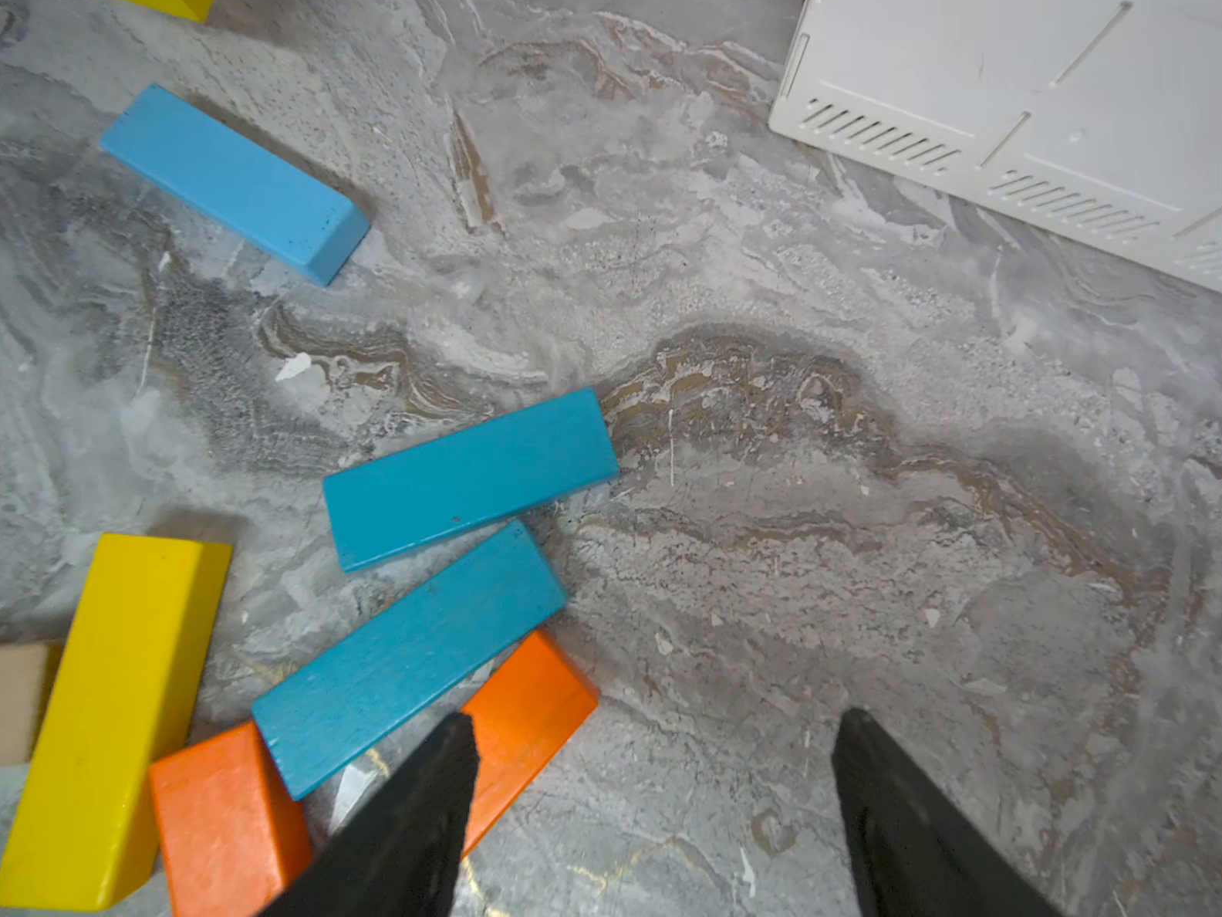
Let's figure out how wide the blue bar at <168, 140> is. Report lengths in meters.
around 0.029 metres
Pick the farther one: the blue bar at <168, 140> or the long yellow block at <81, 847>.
the blue bar
